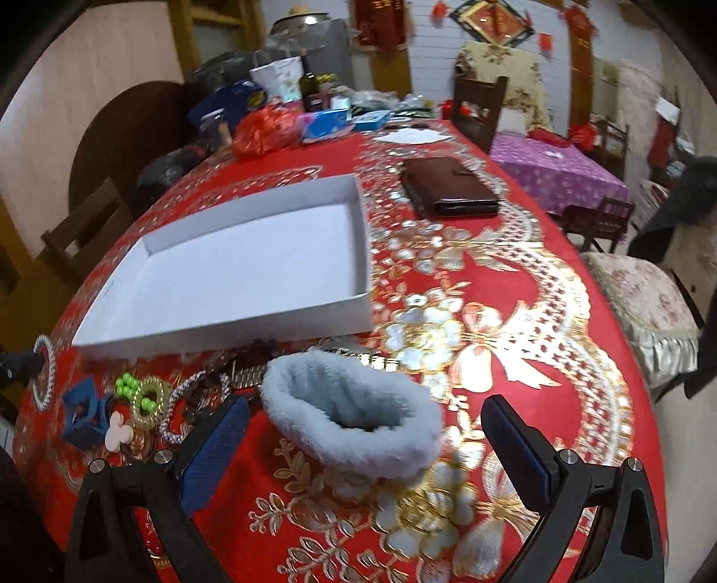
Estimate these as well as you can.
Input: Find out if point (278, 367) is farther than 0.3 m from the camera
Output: nope
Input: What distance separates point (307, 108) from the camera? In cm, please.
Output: 75.1 cm
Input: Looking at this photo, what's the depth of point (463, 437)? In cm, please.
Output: 12.7 cm
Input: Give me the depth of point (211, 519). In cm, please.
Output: 10.8 cm
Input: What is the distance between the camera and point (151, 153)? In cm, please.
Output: 85.0 cm
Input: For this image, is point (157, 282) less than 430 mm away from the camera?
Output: yep
